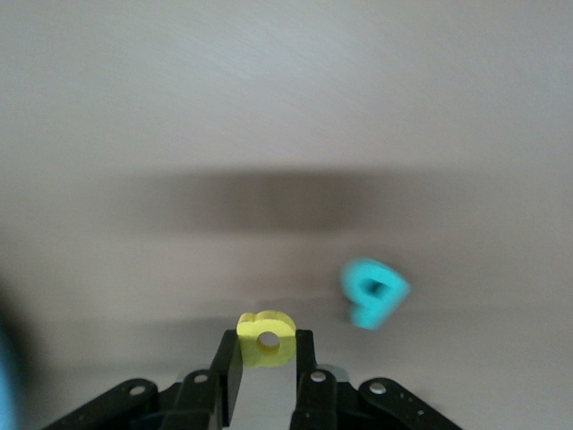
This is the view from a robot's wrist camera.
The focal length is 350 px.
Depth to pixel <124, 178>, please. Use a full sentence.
Pixel <124, 178> appears at a camera distance of 160 millimetres.

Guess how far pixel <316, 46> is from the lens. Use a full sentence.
Pixel <316, 46> has a depth from the camera of 148 millimetres.

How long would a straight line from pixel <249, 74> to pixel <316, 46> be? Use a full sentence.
The straight-line distance between pixel <249, 74> and pixel <316, 46> is 31 millimetres.

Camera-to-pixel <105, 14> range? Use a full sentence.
The z-distance from the camera to pixel <105, 14> is 143 millimetres.

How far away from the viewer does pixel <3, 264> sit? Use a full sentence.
The camera depth at pixel <3, 264> is 168 millimetres.

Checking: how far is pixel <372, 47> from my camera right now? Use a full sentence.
The z-distance from the camera to pixel <372, 47> is 149 millimetres.

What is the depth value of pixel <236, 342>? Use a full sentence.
Pixel <236, 342> is at a depth of 147 millimetres.

